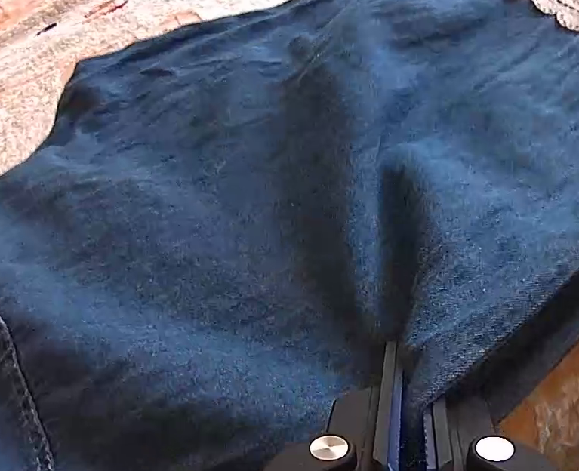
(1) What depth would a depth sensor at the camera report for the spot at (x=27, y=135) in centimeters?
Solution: Depth: 23.9 cm.
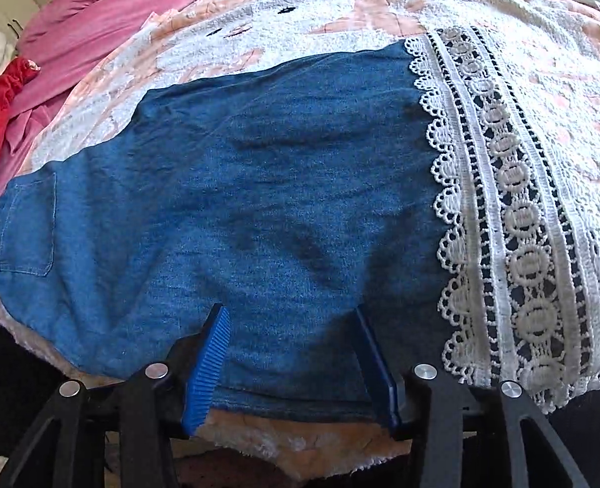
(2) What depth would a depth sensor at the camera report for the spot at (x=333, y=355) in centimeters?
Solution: Depth: 11.1 cm.
